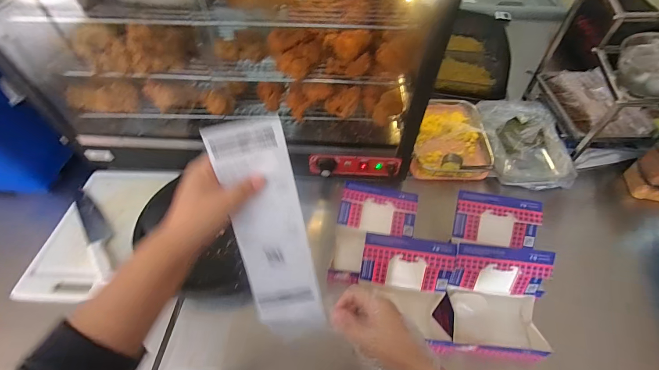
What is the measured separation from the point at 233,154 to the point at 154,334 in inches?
19.38

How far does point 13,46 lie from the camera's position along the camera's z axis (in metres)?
0.592

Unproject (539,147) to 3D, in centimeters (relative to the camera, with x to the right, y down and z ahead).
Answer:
(63.5, -11.2, 91.4)

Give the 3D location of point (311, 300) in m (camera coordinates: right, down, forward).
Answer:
(-0.022, 0.143, 0.373)

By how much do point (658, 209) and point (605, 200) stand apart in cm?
12.1

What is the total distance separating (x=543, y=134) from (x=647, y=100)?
0.226 m

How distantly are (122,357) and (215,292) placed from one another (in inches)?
14.27

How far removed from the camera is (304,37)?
2.096ft

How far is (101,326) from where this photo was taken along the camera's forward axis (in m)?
0.280

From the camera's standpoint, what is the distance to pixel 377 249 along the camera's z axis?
58.7 cm

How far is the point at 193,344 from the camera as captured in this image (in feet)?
2.058

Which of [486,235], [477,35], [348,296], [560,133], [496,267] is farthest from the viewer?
[477,35]

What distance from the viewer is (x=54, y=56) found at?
661 mm

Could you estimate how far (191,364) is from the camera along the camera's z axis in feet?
2.032

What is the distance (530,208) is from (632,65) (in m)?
0.446

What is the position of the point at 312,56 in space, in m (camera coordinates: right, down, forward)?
(-0.036, -0.275, 0.649)

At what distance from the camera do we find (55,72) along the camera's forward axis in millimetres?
677

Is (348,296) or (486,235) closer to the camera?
(348,296)

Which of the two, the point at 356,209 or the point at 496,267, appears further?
the point at 356,209

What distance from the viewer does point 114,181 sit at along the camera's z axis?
833 mm

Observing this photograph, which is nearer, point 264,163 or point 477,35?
point 264,163

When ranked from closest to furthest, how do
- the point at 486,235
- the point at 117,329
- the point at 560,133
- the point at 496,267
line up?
the point at 117,329
the point at 496,267
the point at 486,235
the point at 560,133

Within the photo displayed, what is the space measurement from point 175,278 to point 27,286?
622mm
